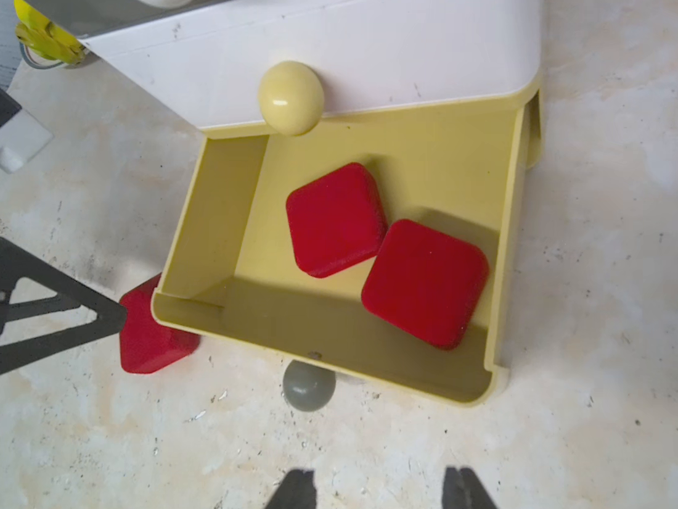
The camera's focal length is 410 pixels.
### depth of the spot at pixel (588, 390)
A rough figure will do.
19 cm

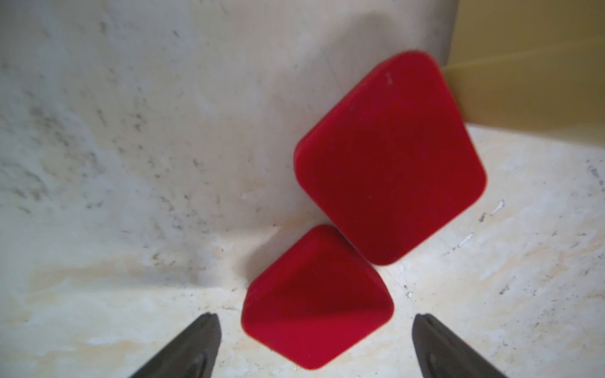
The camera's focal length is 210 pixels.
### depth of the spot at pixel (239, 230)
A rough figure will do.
10 cm

